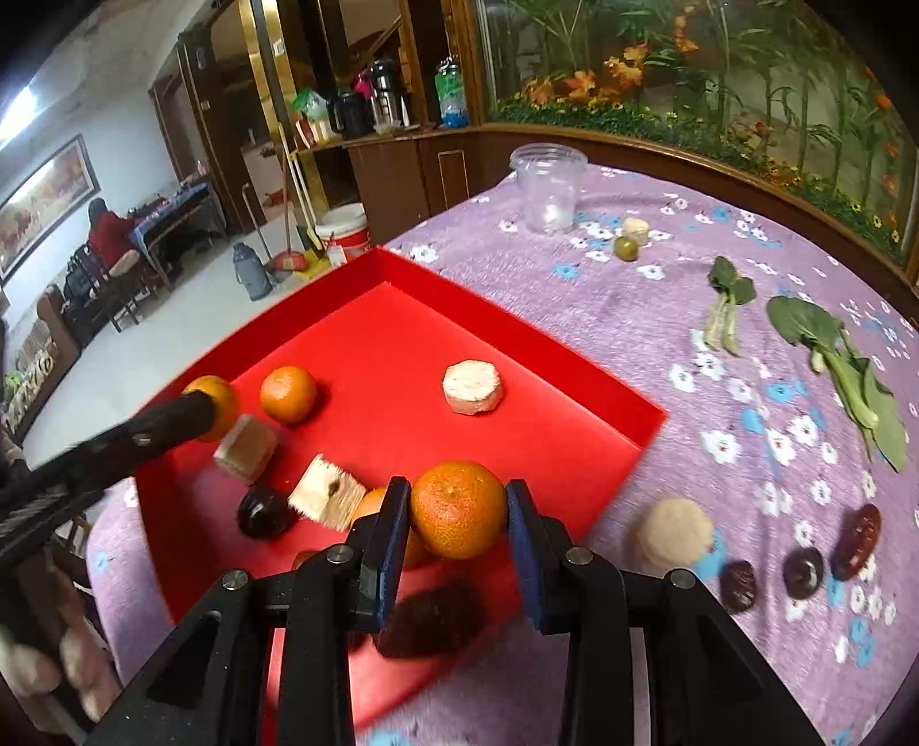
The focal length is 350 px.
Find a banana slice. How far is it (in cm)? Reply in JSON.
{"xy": [472, 388], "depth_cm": 17.8}
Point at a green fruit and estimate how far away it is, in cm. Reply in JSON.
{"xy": [626, 248], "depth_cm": 27.2}
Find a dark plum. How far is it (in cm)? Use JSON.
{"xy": [265, 511], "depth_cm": 14.1}
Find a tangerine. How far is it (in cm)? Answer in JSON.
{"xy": [457, 508], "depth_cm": 10.3}
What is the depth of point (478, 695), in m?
0.103
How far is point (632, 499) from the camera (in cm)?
15.0
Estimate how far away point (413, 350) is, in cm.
22.1
